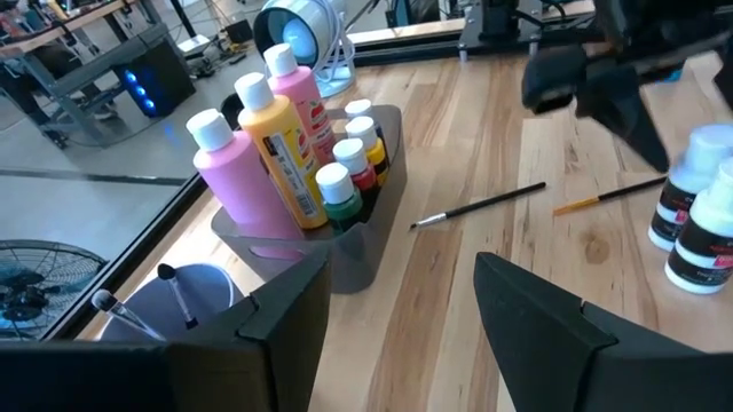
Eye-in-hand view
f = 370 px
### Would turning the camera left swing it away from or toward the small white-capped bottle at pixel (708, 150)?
Away from.

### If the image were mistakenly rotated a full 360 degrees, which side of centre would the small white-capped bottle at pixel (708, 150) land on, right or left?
Right.

